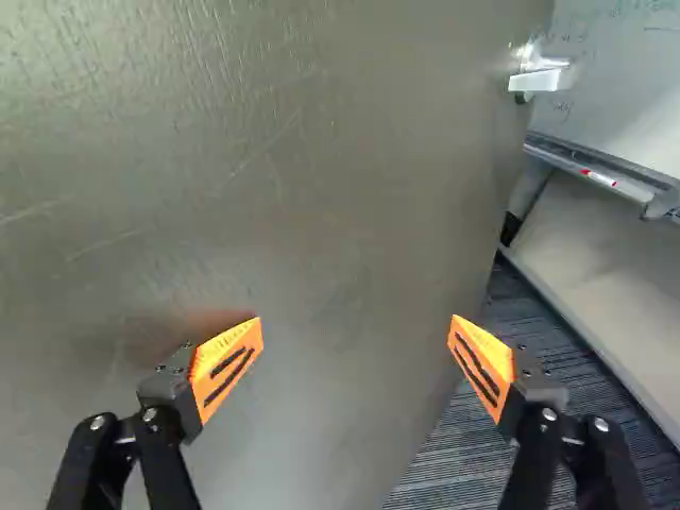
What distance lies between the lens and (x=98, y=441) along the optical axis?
9.0 centimetres

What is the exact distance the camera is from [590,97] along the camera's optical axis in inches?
30.45

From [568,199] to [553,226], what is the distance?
139 mm

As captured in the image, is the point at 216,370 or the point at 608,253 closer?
the point at 216,370

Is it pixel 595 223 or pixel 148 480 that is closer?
pixel 148 480

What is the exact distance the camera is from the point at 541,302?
48.26 inches

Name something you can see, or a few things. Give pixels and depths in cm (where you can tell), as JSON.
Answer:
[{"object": "whiteboard", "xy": [628, 73], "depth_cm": 64.7}, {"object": "handle", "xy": [539, 77]}, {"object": "tray", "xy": [606, 169], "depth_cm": 77.2}]

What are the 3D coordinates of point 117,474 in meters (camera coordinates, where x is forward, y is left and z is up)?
(0.097, 0.093, -0.083)

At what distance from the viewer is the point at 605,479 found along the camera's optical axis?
0.262 ft

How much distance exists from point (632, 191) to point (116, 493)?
1.084 meters

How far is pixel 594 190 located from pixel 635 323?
0.501m

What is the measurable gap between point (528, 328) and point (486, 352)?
1246 mm

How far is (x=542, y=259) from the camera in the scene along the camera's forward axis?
4.058 feet

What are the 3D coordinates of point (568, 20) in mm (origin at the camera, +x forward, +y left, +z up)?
(782, -719, 807)

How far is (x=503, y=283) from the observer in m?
1.352

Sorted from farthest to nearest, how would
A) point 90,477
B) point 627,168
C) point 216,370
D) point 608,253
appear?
1. point 608,253
2. point 627,168
3. point 216,370
4. point 90,477

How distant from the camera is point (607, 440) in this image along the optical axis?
0.298 ft

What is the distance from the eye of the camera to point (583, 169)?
807 millimetres
